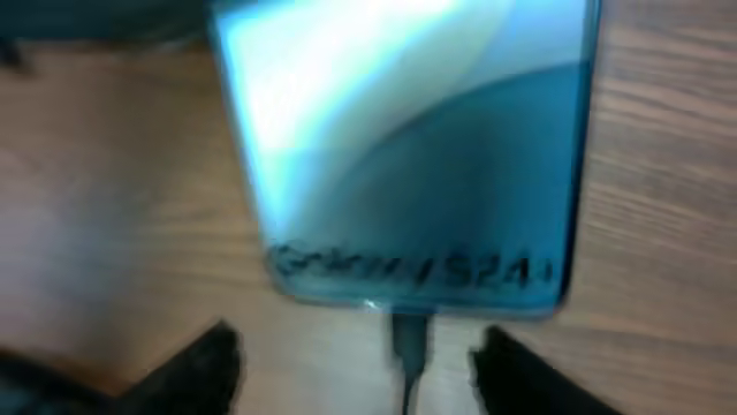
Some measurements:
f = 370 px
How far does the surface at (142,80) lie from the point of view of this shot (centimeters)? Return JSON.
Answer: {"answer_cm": 28.1}
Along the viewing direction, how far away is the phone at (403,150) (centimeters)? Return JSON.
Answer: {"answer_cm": 7.8}
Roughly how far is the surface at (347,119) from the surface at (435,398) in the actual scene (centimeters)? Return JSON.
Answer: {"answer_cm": 25.0}
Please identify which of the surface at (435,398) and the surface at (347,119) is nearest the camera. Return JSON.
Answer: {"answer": "surface at (347,119)"}
